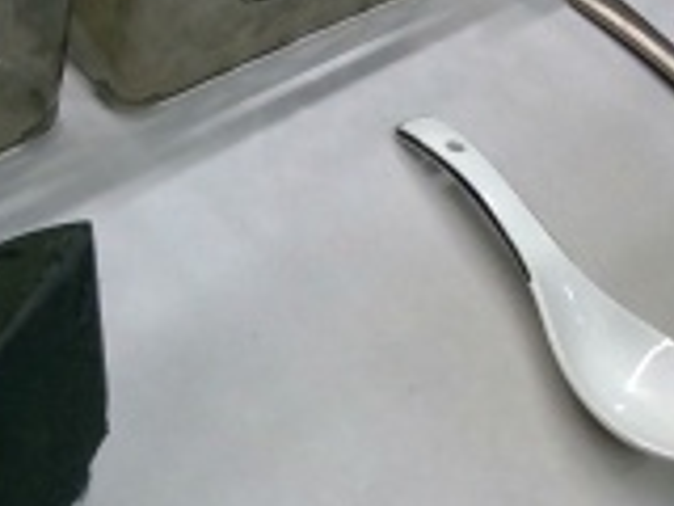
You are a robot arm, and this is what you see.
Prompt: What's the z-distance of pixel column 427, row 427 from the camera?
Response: 23.2 cm

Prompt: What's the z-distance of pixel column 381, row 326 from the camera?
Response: 24.5 cm

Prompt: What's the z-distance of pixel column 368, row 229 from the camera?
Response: 26.4 cm

